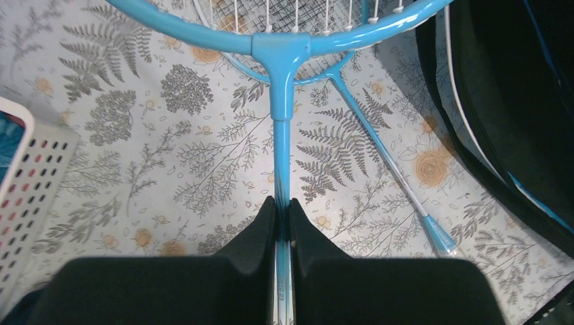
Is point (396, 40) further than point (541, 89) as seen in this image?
Yes

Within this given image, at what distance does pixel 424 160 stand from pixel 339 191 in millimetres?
117

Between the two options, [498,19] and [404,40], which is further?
[404,40]

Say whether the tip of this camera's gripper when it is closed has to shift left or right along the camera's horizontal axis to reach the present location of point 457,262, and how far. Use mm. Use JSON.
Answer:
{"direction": "right", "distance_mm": 23}

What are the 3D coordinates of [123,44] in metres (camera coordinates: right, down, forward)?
(-0.193, -0.142, 0.338)

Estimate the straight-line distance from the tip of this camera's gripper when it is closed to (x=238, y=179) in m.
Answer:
0.205

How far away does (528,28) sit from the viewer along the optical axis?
0.293 m

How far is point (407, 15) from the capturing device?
0.351ft

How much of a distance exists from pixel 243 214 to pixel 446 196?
0.256m

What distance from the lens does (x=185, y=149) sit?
342mm

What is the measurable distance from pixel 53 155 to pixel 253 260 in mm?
325

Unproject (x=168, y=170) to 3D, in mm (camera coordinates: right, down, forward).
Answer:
(-140, 6, 340)

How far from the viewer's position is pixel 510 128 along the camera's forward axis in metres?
0.335

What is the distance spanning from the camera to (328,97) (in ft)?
1.174

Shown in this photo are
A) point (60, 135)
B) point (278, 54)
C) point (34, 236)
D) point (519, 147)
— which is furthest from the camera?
point (519, 147)

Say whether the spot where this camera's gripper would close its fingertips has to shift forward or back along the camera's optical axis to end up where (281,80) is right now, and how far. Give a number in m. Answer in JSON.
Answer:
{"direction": "back", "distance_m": 0.033}

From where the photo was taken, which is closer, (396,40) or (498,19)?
(498,19)

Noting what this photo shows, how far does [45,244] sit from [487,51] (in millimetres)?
534

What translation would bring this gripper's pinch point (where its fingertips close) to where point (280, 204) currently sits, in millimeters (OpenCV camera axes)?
(-1, -1, -19)

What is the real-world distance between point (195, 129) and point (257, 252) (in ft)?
0.953

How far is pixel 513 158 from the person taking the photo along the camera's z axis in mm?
343

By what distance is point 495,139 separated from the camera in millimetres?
341

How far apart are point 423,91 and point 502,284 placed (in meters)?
0.269

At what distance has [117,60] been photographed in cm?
33.7

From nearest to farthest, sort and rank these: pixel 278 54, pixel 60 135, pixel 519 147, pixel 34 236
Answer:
pixel 278 54, pixel 60 135, pixel 34 236, pixel 519 147

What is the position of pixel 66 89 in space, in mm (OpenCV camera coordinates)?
(-256, -87, 332)

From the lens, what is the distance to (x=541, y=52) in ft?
0.964
